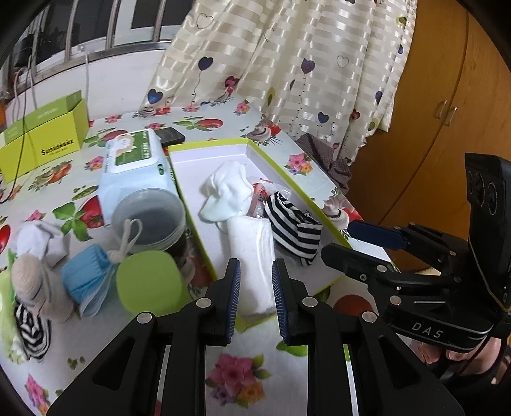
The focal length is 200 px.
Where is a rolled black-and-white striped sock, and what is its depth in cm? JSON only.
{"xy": [292, 229], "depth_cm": 21.6}
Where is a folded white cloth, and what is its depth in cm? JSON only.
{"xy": [252, 250], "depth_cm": 19.0}
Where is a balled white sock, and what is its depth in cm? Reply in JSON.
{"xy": [227, 192], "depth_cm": 20.9}
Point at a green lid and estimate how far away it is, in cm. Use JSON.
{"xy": [147, 282], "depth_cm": 11.3}
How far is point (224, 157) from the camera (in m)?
0.344
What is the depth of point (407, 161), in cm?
67.2
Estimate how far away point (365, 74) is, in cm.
55.5
